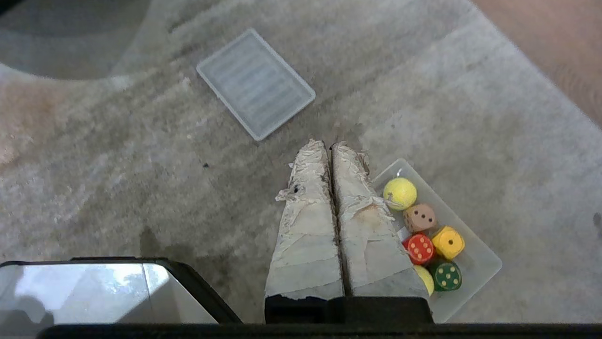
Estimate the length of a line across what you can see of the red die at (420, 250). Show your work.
True size ≈ 5.4 cm
Edge pixels: (413, 235), (426, 262)
Apparent size = √((426 − 413)² + (262 − 235)²) = 30 px
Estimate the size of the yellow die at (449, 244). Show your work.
True size ≈ 5.3 cm
Edge pixels: (437, 232), (458, 253)
Apparent size = √((458 − 437)² + (253 − 232)²) = 30 px
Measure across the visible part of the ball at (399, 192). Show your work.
True size ≈ 6.3 cm
Edge pixels: (392, 179), (408, 207)
Apparent size = √((408 − 392)² + (207 − 179)²) = 32 px
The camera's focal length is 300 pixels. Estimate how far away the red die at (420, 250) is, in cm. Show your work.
Distance from the camera = focal length × true size / apparent size = 300 × 5.4 / 30 = 54.0 cm
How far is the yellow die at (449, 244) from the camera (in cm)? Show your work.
Distance from the camera = focal length × true size / apparent size = 300 × 5.3 / 30 = 53.0 cm
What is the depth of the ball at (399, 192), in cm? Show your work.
Distance from the camera = focal length × true size / apparent size = 300 × 6.3 / 32 = 59.1 cm
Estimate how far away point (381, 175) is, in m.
0.64
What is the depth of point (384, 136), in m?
0.69
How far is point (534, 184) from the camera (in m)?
0.64
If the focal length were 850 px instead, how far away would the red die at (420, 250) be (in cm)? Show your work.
Distance from the camera = focal length × true size / apparent size = 850 × 5.4 / 30 = 153.0 cm
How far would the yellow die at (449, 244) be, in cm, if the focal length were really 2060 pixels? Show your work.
Distance from the camera = focal length × true size / apparent size = 2060 × 5.3 / 30 = 363.9 cm
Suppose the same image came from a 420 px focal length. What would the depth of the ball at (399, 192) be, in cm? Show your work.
Distance from the camera = focal length × true size / apparent size = 420 × 6.3 / 32 = 82.7 cm
